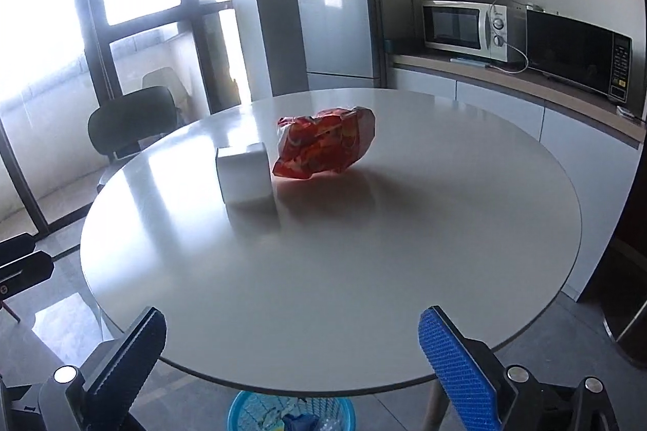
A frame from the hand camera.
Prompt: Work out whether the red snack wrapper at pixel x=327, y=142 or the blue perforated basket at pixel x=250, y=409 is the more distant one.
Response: The blue perforated basket

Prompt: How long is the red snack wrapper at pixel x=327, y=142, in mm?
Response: 116 millimeters

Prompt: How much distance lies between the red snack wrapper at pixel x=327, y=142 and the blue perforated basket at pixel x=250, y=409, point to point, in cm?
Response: 62.0 centimeters

